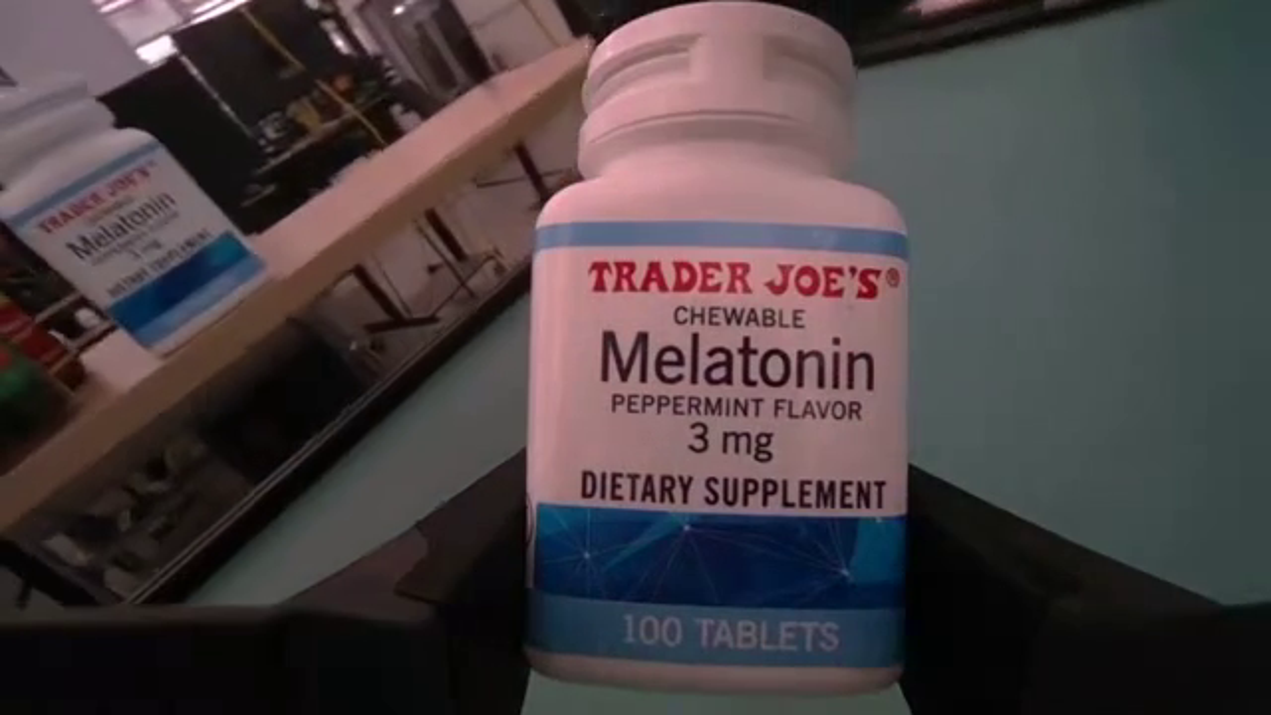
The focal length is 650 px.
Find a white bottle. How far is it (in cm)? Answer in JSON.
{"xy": [108, 209], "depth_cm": 19.9}
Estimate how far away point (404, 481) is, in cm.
38.6
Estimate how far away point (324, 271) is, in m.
0.246
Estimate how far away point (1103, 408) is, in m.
0.207
